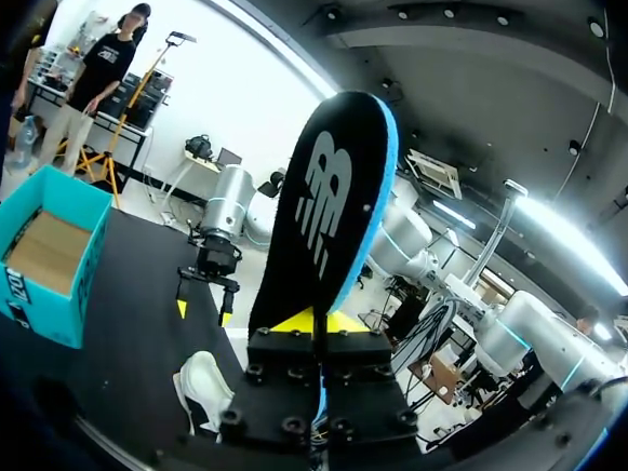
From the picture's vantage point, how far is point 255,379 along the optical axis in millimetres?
66

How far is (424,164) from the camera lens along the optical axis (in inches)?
151.94

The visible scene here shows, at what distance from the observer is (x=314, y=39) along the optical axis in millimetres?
2390

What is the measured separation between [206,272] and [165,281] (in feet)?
0.93

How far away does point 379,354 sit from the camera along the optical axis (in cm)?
7.4

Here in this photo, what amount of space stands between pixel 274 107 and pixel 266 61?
76.2cm

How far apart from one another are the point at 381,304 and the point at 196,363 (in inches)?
181.23

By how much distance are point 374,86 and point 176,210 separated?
379.0 centimetres

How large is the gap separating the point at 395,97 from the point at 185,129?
366.9 centimetres

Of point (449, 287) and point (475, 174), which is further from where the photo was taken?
point (475, 174)

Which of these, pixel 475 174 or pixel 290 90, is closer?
pixel 290 90

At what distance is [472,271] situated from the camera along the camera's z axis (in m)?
0.78

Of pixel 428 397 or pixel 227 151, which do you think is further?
pixel 227 151

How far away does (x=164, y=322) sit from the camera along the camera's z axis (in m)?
0.46

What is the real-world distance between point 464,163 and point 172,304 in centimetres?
532.3

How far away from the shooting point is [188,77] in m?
2.09

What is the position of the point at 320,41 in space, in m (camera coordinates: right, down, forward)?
(0.083, -2.843, 2.448)

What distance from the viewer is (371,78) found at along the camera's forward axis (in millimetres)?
3206

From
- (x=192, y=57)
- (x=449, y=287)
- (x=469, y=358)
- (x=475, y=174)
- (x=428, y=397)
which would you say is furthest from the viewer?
(x=475, y=174)

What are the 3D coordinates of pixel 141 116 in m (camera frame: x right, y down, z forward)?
(-1.969, -1.322, 1.747)

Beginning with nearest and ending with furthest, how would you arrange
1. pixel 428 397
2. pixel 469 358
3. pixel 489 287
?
pixel 428 397, pixel 469 358, pixel 489 287

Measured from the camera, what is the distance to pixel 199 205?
325.0 centimetres

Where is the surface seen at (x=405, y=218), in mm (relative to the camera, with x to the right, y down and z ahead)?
(221, -39, 517)
